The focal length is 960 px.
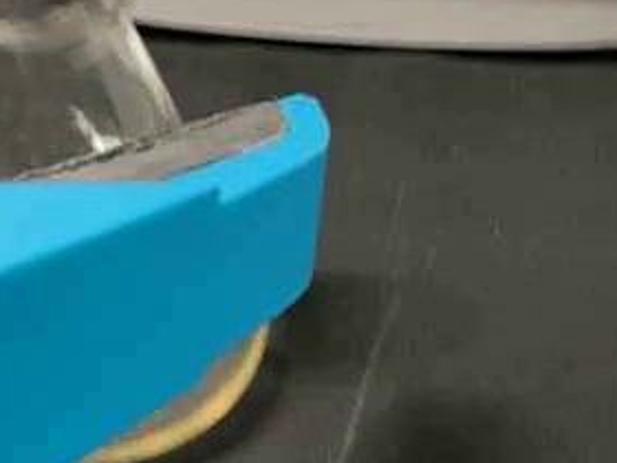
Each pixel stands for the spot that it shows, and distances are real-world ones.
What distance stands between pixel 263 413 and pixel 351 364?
0.03m

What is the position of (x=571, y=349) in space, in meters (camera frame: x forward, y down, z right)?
(0.256, 0.032, 0.070)

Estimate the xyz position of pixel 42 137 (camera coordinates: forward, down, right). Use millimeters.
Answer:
(176, -17, -48)

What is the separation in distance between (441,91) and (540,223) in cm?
7.7

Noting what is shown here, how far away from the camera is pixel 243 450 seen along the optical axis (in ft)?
0.77

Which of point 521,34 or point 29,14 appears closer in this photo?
point 29,14

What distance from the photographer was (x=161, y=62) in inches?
14.44

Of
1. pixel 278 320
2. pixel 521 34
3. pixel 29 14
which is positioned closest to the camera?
pixel 29 14

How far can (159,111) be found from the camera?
0.19 metres

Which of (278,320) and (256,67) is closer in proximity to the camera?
(278,320)

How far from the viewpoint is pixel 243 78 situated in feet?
1.18

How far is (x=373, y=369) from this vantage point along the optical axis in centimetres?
25.2

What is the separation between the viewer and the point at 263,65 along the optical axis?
364 millimetres

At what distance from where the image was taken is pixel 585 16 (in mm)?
351

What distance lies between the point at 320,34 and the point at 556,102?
9.3cm

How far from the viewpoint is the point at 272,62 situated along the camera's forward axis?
36.6 centimetres

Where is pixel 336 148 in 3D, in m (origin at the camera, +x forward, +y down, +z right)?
(0.324, -0.028, 0.009)

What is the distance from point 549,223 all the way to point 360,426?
0.321 feet

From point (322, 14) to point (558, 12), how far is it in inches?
3.42

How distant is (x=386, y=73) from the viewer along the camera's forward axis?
1.178ft

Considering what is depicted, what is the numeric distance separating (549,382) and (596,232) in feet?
0.21

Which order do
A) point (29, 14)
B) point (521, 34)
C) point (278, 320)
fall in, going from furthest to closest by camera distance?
point (521, 34) > point (278, 320) > point (29, 14)
